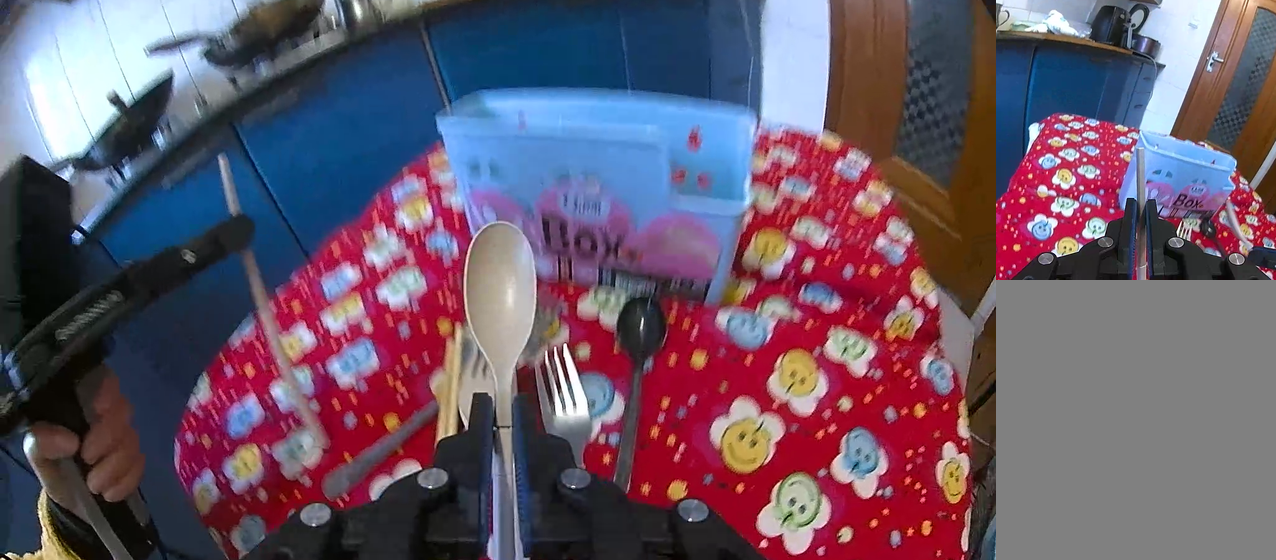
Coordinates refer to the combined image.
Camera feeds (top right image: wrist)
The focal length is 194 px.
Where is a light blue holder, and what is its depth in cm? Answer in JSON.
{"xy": [1180, 171], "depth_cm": 26.5}
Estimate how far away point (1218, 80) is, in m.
1.374
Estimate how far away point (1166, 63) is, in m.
1.514
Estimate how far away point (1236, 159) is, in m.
1.547
